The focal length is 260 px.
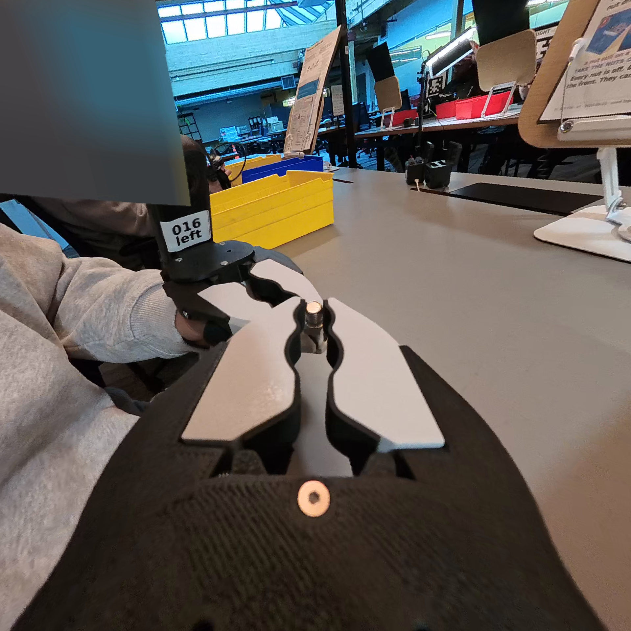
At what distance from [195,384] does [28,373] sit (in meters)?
0.25

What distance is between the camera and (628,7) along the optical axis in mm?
263

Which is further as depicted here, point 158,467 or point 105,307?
point 105,307

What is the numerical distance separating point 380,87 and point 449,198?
2.52m

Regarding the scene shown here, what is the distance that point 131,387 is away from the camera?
124.9cm

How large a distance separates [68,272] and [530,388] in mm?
475

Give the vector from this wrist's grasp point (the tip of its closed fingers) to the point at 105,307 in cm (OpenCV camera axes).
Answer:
(-23.3, -0.2, 14.7)

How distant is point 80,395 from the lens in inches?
10.38

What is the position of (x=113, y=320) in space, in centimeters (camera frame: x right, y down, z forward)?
(-22.4, 0.6, 29.4)

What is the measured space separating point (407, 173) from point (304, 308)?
2.582 ft

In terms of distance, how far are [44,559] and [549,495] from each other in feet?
0.95

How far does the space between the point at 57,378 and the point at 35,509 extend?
0.401 ft

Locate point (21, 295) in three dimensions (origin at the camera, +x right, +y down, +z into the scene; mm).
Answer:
(-273, -19, 246)

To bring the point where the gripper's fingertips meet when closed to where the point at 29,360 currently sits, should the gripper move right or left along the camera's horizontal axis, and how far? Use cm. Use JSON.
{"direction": "left", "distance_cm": 24.6}

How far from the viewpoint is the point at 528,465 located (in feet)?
0.56

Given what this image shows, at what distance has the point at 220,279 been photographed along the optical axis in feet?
0.68

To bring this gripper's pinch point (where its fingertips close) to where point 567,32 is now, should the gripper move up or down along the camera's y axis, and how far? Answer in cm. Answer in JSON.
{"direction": "up", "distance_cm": 32.1}

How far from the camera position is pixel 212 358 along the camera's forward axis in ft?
0.29

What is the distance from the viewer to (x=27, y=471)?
0.596 feet

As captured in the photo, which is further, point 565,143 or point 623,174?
point 623,174

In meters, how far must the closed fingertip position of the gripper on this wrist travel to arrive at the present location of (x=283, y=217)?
0.43

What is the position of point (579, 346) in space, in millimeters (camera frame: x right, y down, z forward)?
(231, 27, 232)

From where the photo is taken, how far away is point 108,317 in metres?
0.29

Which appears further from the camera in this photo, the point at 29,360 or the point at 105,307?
the point at 105,307

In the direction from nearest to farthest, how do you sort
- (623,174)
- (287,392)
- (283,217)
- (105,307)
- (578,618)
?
(578,618), (287,392), (105,307), (283,217), (623,174)

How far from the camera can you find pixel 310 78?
46.13 inches

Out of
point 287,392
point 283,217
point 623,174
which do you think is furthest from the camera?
point 623,174
